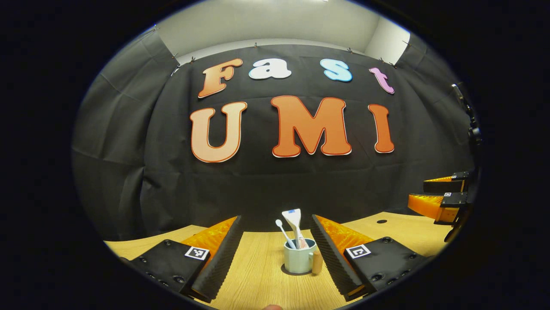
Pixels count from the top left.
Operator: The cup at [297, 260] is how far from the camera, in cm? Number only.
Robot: 22.4
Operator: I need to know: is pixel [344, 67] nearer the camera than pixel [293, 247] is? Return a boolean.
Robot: false
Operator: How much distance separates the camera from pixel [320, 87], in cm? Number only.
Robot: 59.9
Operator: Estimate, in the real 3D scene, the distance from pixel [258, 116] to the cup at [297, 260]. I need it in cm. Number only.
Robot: 59.6
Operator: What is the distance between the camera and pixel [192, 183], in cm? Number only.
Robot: 56.5
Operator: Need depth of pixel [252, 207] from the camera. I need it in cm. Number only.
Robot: 56.2
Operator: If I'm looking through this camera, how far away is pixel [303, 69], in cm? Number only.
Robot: 61.6
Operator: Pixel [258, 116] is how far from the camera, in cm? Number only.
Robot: 57.5
